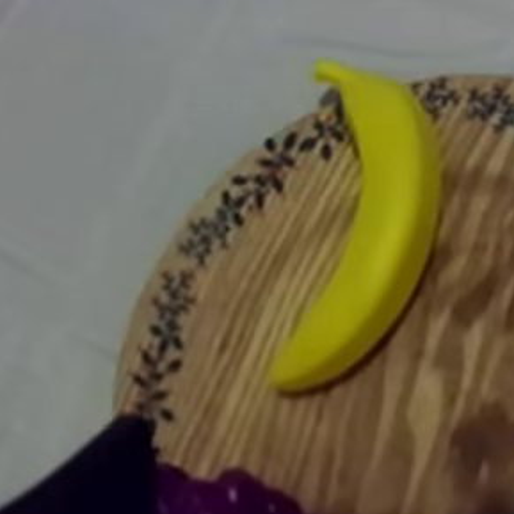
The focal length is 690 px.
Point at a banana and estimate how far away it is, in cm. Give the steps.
Position in the image: (358, 306)
Edges: (343, 372), (386, 78)
Size in pixels = √((386 - 343)² + (372 - 78)²) = 297 px
Physical size ≈ 13.4 cm
Depth = focal length × physical size / size in pixels = 690 × 13.4 / 297 = 31.1 cm
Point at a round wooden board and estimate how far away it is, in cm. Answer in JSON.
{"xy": [399, 450], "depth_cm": 29.7}
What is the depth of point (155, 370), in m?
0.337
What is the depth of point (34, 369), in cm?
37.9
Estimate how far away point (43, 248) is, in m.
0.402
